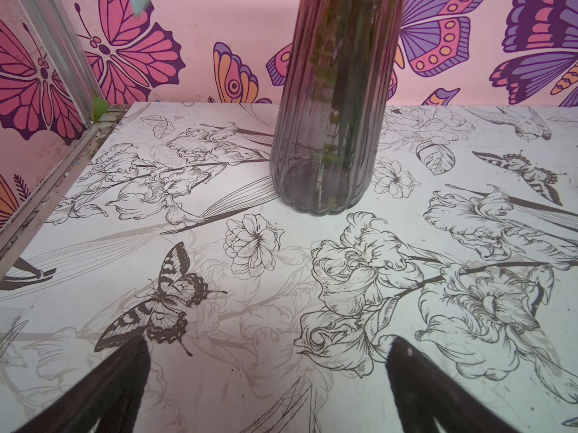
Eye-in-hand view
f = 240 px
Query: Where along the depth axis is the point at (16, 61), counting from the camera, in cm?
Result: approximately 26.8 cm
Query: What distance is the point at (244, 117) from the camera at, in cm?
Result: approximately 35.6 cm
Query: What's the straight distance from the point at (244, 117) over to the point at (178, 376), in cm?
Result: approximately 31.0 cm
